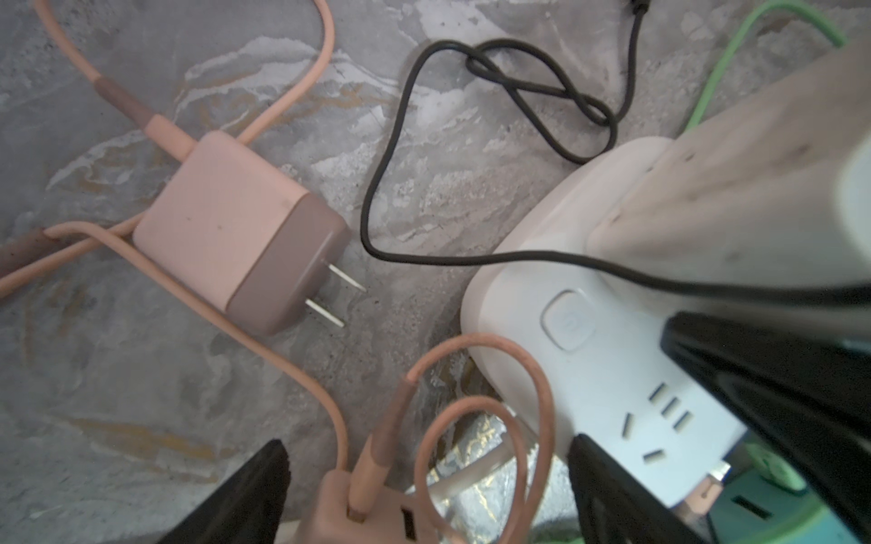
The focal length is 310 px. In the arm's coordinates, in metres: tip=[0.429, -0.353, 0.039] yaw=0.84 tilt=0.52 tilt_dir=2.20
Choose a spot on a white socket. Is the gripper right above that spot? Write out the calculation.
White socket: pixel (589, 357)
Going straight down, the gripper lands at: (417, 419)
Gap right in the picture ~ 0.051 m
Gap up in the picture ~ 0.027 m
Picture right, in the arm's axes = (cos(yaw), sin(yaw)) = (cos(0.84), sin(0.84)) = (0.667, 0.745)
Picture up, in the arm's axes = (-sin(yaw), cos(yaw)) = (-0.745, 0.667)
Move = gap right * picture right + gap up * picture up = 0.051 * (0.667, 0.745) + 0.027 * (-0.745, 0.667) = (0.014, 0.056) m
New position = tip + move = (0.429, -0.353) + (0.014, 0.056) = (0.443, -0.297) m
Distance to move = sqrt(0.014**2 + 0.056**2) = 0.058 m
Lined up (within 0.02 m)? 0.058 >= 0.02, so no
